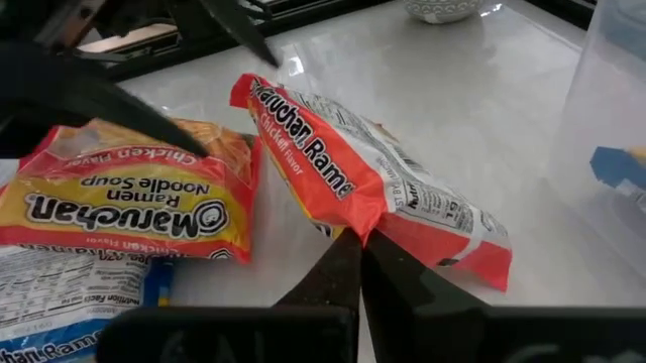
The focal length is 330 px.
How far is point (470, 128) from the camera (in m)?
0.242
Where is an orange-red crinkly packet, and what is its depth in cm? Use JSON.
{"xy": [353, 175], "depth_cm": 11.4}
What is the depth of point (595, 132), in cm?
16.6
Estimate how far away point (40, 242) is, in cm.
16.1
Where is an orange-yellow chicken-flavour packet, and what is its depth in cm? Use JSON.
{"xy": [136, 203], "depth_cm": 18.0}
